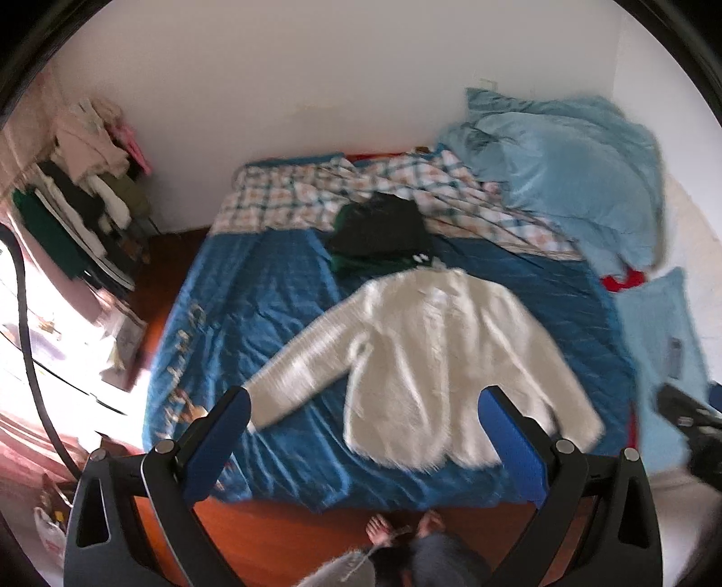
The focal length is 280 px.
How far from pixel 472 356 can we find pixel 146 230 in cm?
219.5

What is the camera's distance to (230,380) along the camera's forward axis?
0.612 metres

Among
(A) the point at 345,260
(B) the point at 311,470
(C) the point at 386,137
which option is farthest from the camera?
(C) the point at 386,137

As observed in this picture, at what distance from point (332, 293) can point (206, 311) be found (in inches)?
14.81

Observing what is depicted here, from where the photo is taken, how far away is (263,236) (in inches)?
34.96

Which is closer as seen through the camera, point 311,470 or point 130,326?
point 311,470

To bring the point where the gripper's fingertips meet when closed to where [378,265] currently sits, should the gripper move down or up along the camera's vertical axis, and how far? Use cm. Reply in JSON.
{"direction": "up", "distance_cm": 13.2}

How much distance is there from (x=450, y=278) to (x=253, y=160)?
118.2cm

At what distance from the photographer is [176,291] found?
1.441m

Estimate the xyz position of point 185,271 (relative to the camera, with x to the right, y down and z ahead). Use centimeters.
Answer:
(-111.2, -19.7, 151.4)

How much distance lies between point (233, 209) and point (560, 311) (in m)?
1.181

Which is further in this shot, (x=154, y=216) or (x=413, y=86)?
(x=154, y=216)

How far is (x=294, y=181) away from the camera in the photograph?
105.1 cm

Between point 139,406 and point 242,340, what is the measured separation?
3.432 feet

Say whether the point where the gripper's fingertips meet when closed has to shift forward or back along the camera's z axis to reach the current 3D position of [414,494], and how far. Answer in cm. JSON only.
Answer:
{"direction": "forward", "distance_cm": 31.7}

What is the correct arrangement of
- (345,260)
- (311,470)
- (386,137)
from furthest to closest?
(386,137) → (345,260) → (311,470)

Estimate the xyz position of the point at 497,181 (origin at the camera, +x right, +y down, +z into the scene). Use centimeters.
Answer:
(43.0, -38.5, 76.1)

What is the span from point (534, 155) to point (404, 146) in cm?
73.7

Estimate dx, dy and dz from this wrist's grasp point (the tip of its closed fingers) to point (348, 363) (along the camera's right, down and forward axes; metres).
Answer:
(-0.031, 0.096, 0.473)

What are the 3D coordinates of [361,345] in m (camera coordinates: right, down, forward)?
(-0.002, 0.094, 0.618)

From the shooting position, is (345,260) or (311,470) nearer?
(311,470)

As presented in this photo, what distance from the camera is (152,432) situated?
1.776 ft

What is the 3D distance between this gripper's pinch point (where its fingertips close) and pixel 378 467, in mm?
445

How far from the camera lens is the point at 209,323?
0.706 metres

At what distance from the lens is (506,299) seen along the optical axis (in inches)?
24.52

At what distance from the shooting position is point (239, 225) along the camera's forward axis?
36.74 inches

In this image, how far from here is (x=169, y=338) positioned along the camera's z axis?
68.3cm
